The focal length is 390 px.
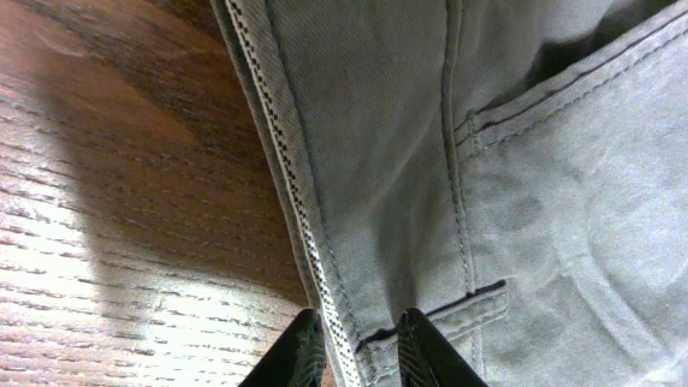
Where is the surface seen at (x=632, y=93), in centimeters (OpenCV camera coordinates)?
(9.1, -3.2, 11.8)

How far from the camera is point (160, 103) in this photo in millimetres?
77

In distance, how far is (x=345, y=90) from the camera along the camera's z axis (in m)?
0.09

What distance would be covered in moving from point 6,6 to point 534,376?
193 mm

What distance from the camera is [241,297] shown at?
0.10m

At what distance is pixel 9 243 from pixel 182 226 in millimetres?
31

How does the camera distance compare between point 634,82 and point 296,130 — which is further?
point 634,82

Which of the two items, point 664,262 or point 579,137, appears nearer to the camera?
point 579,137

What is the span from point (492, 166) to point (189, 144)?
8.0 centimetres

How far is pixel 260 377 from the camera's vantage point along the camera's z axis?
0.06 meters

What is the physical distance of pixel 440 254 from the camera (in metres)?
0.12

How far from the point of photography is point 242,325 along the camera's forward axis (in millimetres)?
103

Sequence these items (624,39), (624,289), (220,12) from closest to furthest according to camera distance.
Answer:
(220,12), (624,39), (624,289)

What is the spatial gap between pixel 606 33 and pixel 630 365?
0.16m

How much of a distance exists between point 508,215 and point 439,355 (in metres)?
0.07

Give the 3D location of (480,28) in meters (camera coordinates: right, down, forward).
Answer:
(0.033, -0.040, 0.093)

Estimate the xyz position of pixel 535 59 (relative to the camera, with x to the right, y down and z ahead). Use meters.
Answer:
(0.052, -0.036, 0.103)

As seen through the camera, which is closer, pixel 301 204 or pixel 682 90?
pixel 301 204

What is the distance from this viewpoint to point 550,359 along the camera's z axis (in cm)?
15.6

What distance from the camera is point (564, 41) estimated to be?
103 millimetres

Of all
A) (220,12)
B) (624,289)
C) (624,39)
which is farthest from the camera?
(624,289)

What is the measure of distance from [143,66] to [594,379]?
0.21 m

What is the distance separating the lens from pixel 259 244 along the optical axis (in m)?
0.10
